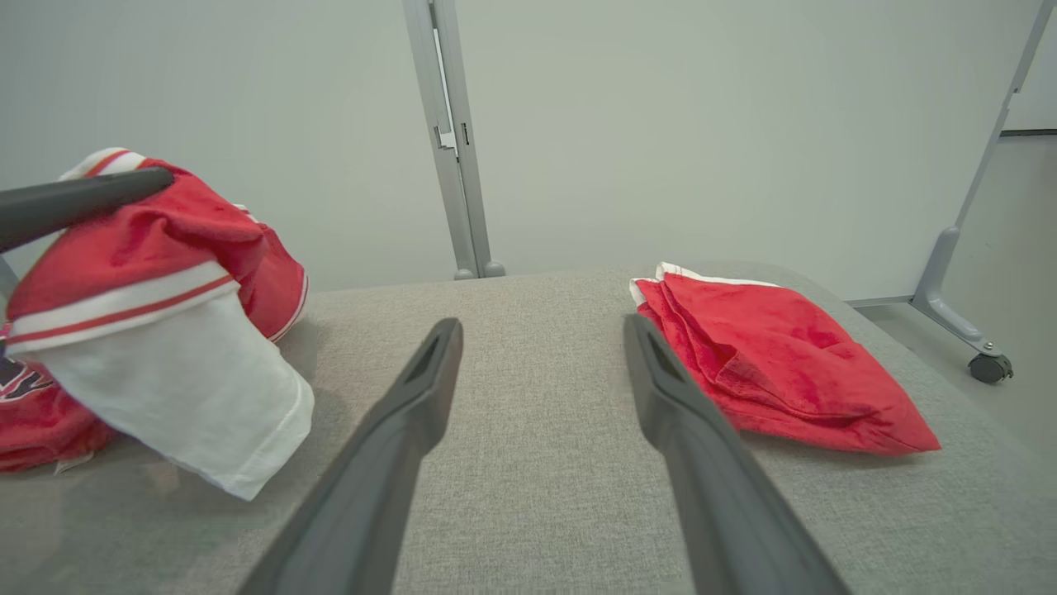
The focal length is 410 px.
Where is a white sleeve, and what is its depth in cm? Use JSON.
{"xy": [182, 378], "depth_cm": 18.2}
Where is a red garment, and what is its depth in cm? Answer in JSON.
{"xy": [798, 385], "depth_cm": 24.2}
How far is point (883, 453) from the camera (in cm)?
22.0
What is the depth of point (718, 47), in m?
0.605
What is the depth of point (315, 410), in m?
0.290
